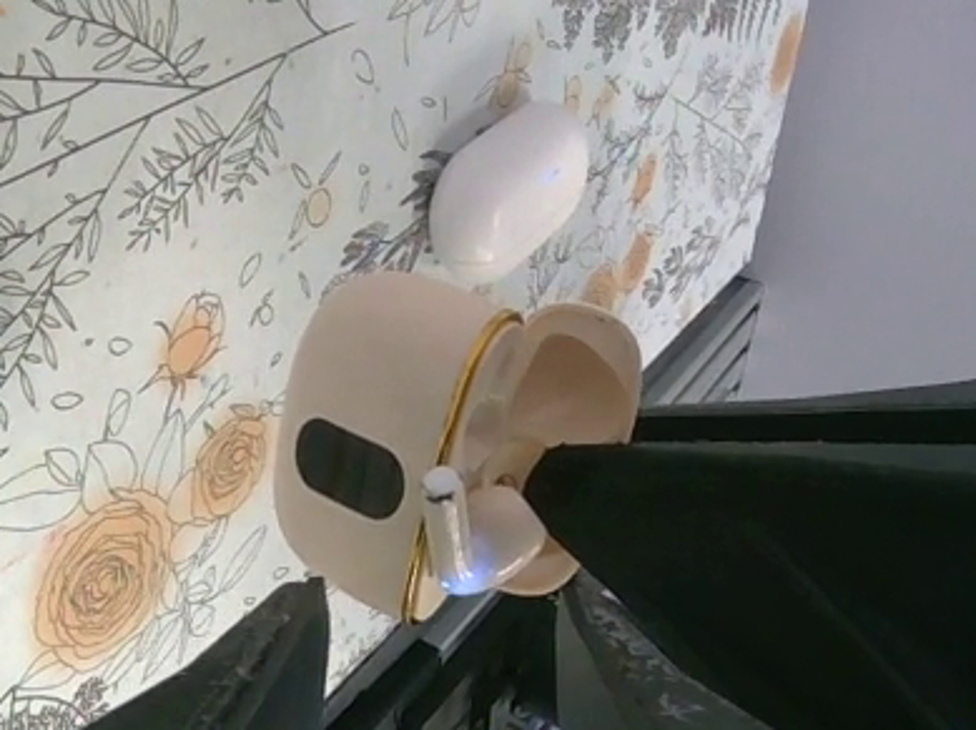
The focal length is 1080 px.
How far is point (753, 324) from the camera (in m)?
0.707
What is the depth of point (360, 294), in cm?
15.8
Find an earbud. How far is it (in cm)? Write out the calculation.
Location: (488, 533)
Edge pixels: (482, 487), (489, 587)
Span in the image = sqrt((489 - 482)^2 + (587 - 487)^2) = 100 px
True span ≈ 1.5 cm
Distance = focal length * true span / span in the image = 1080 * 1.5 / 100 = 16.2 cm
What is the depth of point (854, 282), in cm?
66.1
